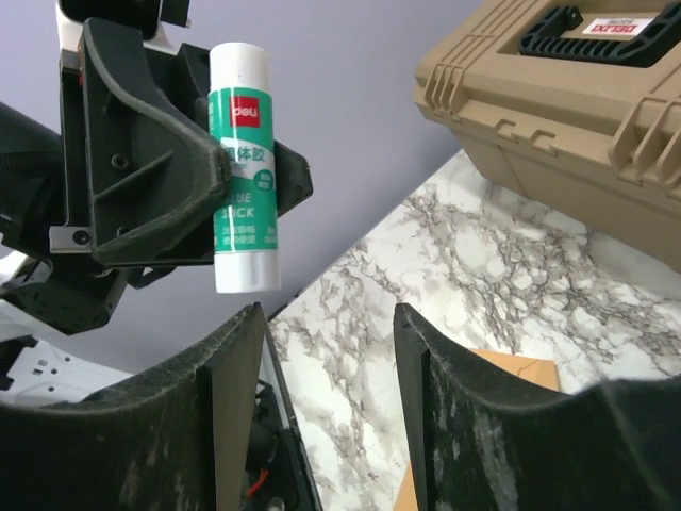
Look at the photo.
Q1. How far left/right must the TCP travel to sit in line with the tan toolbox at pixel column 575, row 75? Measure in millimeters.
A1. Should be 194 mm to the right.

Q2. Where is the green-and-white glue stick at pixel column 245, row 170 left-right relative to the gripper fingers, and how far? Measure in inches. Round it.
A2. 1 in to the left.

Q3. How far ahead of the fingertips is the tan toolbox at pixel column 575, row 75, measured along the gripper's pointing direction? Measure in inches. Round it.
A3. Close to 10 in.

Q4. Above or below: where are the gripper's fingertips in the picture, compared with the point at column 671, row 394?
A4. In the picture, the gripper's fingertips are above the point at column 671, row 394.

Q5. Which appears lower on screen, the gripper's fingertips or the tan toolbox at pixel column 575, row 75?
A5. In the 2D image, the gripper's fingertips appear lower than the tan toolbox at pixel column 575, row 75.

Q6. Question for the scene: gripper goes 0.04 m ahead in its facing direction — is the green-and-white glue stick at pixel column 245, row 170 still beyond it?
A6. No

